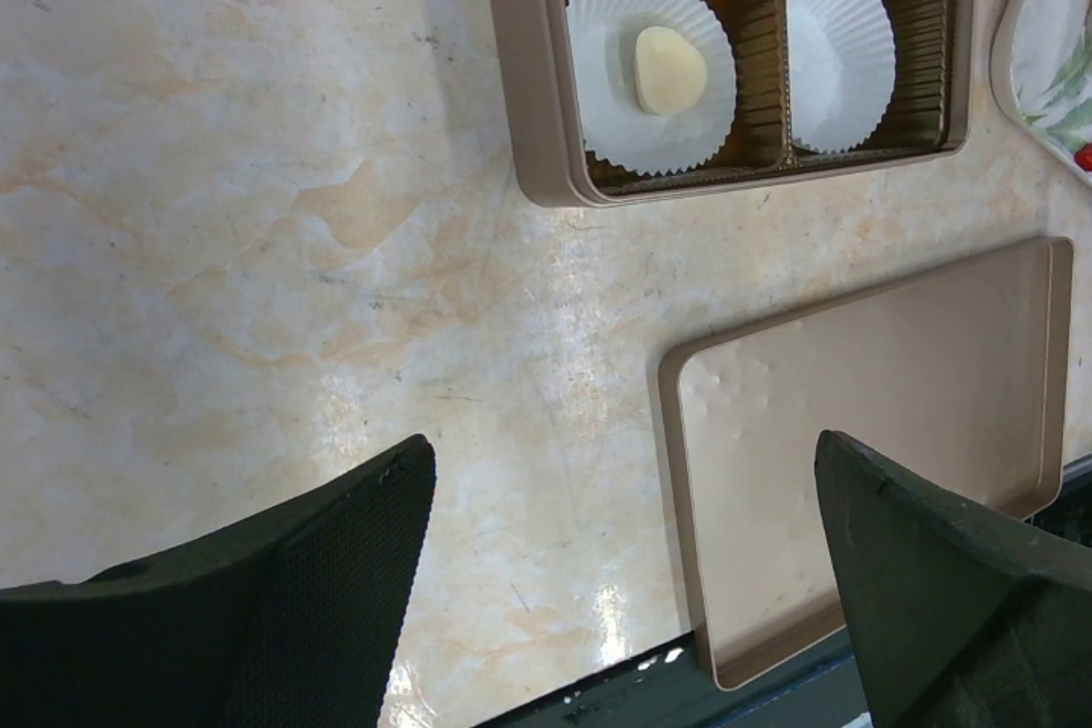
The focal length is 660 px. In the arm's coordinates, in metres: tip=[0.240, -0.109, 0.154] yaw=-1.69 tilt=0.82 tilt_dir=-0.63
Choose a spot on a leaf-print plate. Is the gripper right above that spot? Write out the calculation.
Leaf-print plate: pixel (1062, 97)
Going straight down, the gripper lands at: (466, 357)
Gap right in the image: about 0.381 m
Gap up in the image: about 0.140 m
Image right, in the arm's axes = (cos(yaw), sin(yaw)) = (cos(-1.69), sin(-1.69)) = (-0.119, -0.993)
Image up, in the arm's axes = (-sin(yaw), cos(yaw)) = (0.993, -0.119)
Move = gap right * image right + gap up * image up = 0.381 * (-0.119, -0.993) + 0.140 * (0.993, -0.119) = (0.094, -0.395) m
Goal = tip + move = (0.240, -0.109) + (0.094, -0.395) = (0.334, -0.504) m
Length of the move = sqrt(0.094^2 + (-0.395)^2) = 0.406 m
Lined up (within 0.02 m)? 0.406 >= 0.02, so no
